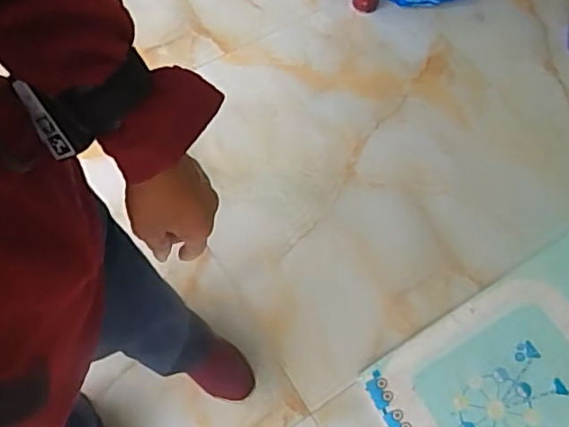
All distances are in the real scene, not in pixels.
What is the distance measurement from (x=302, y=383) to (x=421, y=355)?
0.767ft

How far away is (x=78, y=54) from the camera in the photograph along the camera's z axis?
1.083ft

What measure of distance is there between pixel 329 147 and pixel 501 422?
66.1 cm

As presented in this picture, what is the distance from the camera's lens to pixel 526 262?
1.212 metres

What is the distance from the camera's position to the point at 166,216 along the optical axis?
0.431 m

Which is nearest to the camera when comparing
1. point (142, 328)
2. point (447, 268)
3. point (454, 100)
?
point (142, 328)

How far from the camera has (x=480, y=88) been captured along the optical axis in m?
1.423

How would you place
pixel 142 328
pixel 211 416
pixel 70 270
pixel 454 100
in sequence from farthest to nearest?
pixel 454 100 → pixel 211 416 → pixel 142 328 → pixel 70 270

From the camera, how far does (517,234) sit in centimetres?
124.7

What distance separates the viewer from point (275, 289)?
3.948ft

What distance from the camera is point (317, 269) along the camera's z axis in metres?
1.220

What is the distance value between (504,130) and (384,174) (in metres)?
0.318

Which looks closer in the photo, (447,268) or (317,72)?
(447,268)

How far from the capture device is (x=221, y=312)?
118.4 centimetres

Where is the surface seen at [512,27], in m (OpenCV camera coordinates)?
(0.615, -0.501, 1.520)

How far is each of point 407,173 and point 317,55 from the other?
0.384 m

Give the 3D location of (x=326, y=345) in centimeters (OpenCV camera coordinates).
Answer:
(8.2, 25.5, 114.7)

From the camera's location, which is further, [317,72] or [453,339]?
[317,72]

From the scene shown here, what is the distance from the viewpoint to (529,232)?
4.099ft

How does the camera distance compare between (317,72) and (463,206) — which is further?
(317,72)

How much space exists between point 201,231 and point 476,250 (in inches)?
35.71

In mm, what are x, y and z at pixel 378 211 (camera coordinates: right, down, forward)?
(208, -6, 1280)

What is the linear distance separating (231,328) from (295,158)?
406 mm
